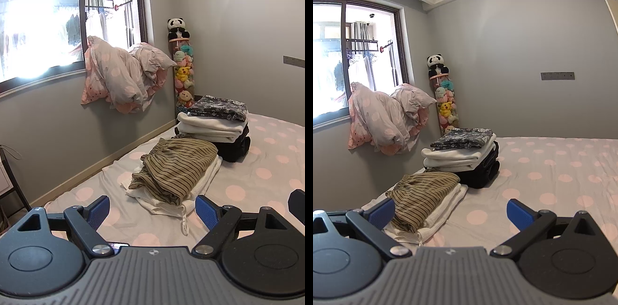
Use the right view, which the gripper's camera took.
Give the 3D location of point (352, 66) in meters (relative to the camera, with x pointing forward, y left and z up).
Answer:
(1.883, 1.559, 1.225)

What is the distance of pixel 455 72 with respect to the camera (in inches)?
86.98

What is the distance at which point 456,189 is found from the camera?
2.054 feet

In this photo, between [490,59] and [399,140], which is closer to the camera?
[399,140]

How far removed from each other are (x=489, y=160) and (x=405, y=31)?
2040 millimetres

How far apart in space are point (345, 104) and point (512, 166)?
58.41 inches

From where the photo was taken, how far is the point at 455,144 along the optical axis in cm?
70.5

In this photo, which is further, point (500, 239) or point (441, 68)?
point (441, 68)

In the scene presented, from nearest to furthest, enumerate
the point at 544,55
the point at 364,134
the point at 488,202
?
the point at 488,202 < the point at 364,134 < the point at 544,55

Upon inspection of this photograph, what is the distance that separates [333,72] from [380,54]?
1577mm

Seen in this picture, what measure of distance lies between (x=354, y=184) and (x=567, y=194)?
1523 mm

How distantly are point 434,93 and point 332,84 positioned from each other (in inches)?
52.61

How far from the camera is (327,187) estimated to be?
104.8 centimetres

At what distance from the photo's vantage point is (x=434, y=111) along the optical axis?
2.267 meters

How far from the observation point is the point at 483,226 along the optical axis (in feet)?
1.666

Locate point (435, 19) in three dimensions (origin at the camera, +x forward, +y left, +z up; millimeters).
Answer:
(2036, 395, 1993)

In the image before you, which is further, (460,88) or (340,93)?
(460,88)

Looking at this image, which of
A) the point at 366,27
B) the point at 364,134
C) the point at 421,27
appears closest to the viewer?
the point at 364,134

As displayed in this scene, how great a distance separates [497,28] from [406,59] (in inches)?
47.78

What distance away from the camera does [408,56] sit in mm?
1861

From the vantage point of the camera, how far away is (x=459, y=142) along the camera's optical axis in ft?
2.259

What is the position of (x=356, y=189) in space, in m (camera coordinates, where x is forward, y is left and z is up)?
(1.304, 0.945, -0.316)

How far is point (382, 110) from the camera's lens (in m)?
1.283
